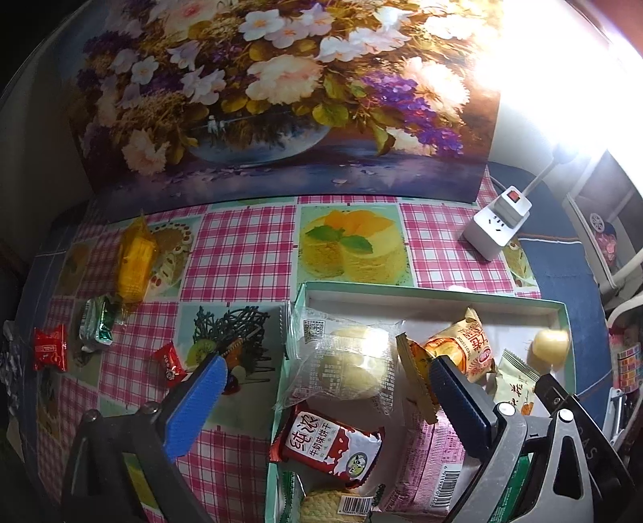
Operator: Please tell me the depth of the flower painting @ (281, 93) as seen from the camera.
(A) 9.7 cm
(B) 38.1 cm
(C) 4.9 cm
(D) 19.3 cm
Robot: (D)
Operator: Does the pink pack @ (422, 471) sit beyond the 5 cm mark from the camera?
(A) Yes
(B) No
Robot: (A)
Operator: how far away is point (396, 239) from the camera in this shot
(A) 48.8 cm
(B) 25.5 cm
Robot: (B)
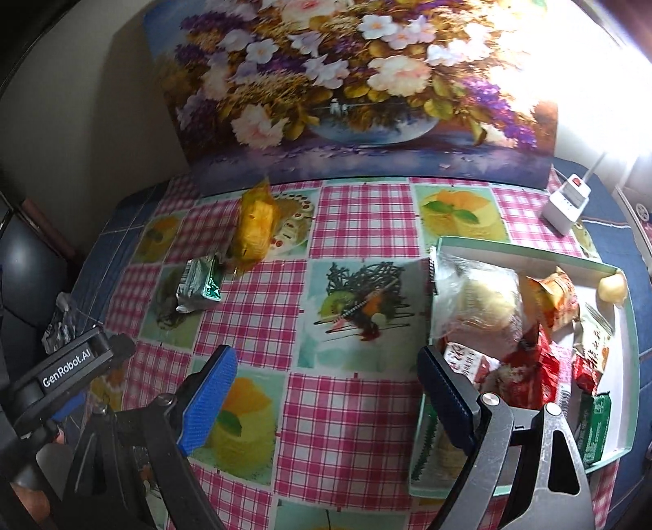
Operator: Please tell me the depth of point (446, 218) as seen from the camera.
(A) 50.5 cm
(B) 26.8 cm
Robot: (B)
Operator: Does the red packet @ (530, 367) sit beyond the 6 cm mark from the camera?
(A) Yes
(B) No
Robot: (A)
Operator: how far away is point (223, 413) from the camera in this shot
(A) 21.1 cm
(B) 34.9 cm
Robot: (A)
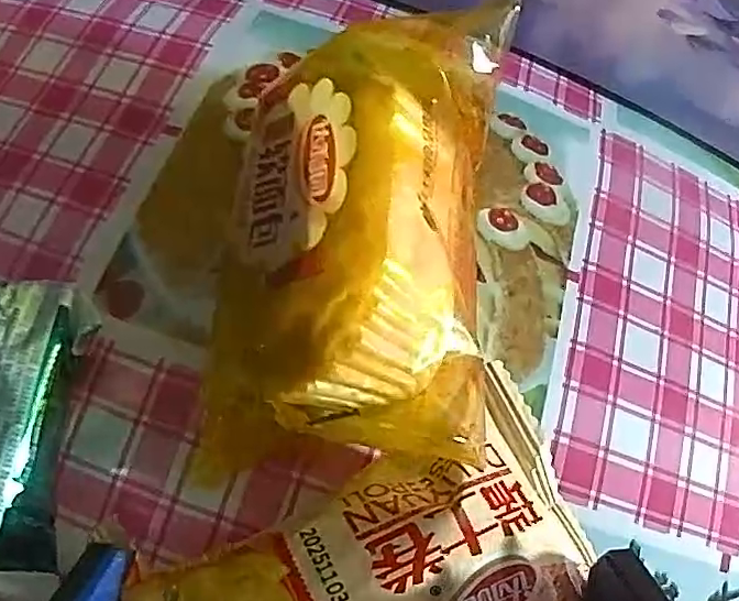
Operator: Please tell me the depth of point (4, 195) as seen from the camera.
(A) 25.1 cm
(B) 6.5 cm
(C) 10.2 cm
(D) 16.0 cm
Robot: (D)
Operator: Does the yellow cake packet @ (342, 242) sit beyond the 8 cm mark from the camera?
(A) Yes
(B) No
Robot: (A)
Operator: how far away is point (596, 441) from the camera in this shot
(A) 16.3 cm
(B) 28.7 cm
Robot: (A)
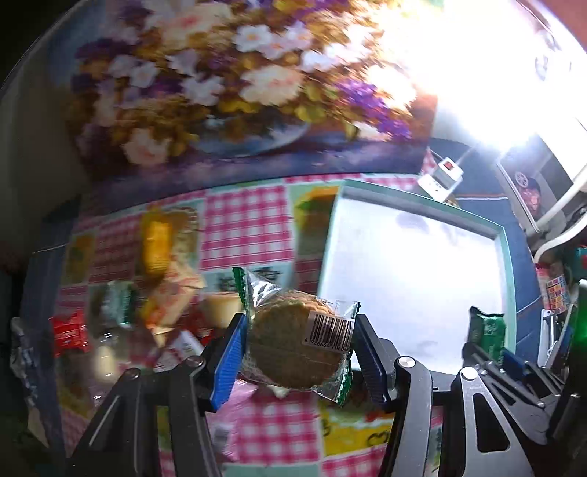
Operator: Please tell me the depth of the round biscuit @ (294, 349) as seen from the camera.
(A) 10.3 cm
(B) 5.1 cm
Robot: (A)
Operator: Does the checked tablecloth @ (246, 224) sit beyond the 13 cm mark from the camera?
(A) No
(B) Yes
Robot: (B)
Operator: how far away is point (476, 291) from the camera in this shot
(A) 51.1 cm
(B) 24.5 cm
Robot: (B)
